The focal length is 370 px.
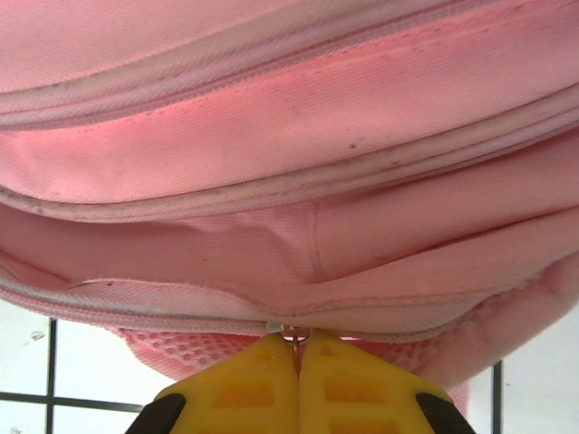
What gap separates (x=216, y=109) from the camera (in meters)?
0.089

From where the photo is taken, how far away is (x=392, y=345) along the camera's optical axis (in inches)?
3.69

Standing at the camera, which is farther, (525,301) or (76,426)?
(76,426)

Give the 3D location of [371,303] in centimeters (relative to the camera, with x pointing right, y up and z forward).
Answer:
(2.0, -2.1, 8.7)

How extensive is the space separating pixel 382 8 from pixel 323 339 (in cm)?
7.3

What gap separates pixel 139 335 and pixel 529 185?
0.364 ft

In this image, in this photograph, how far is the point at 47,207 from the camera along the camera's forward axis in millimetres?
104

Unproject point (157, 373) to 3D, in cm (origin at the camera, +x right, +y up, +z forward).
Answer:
(-6.0, -7.1, 16.3)

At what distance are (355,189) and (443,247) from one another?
2.6cm

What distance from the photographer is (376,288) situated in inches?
3.48

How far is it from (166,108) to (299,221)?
45mm

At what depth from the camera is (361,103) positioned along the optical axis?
0.083m

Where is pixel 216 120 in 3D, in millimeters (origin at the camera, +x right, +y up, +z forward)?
(-18, 24, 90)

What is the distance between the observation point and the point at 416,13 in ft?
0.251

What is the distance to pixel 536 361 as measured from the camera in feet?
0.471

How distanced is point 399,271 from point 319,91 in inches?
1.86

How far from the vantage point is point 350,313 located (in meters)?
0.088

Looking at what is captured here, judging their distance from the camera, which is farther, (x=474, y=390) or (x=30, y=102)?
(x=474, y=390)

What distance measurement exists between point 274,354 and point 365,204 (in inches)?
1.71

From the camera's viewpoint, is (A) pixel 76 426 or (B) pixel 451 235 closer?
(B) pixel 451 235

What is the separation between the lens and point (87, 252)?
0.344 ft
